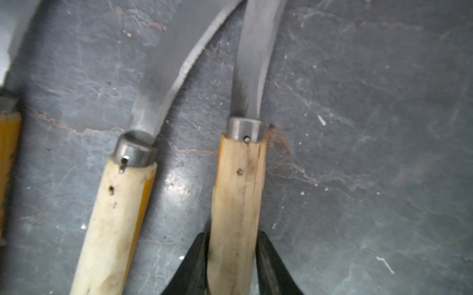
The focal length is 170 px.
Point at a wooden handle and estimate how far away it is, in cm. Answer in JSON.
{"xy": [242, 158], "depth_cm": 6.8}
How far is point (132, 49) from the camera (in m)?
0.078
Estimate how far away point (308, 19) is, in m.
0.074
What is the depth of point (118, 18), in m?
0.076
